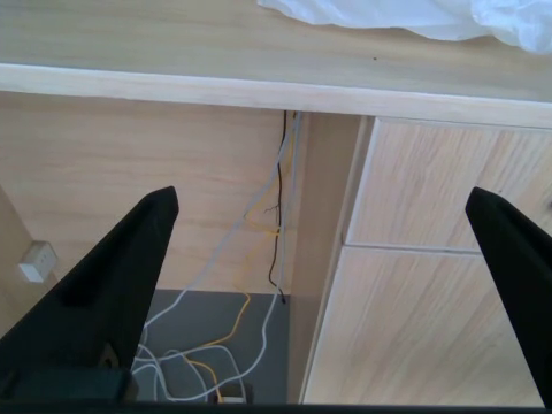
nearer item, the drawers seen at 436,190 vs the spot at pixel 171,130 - the drawers seen at 436,190
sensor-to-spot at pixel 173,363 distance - 41.5 inches
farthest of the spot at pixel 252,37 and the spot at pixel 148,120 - the spot at pixel 148,120
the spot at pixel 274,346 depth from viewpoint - 42.3 inches
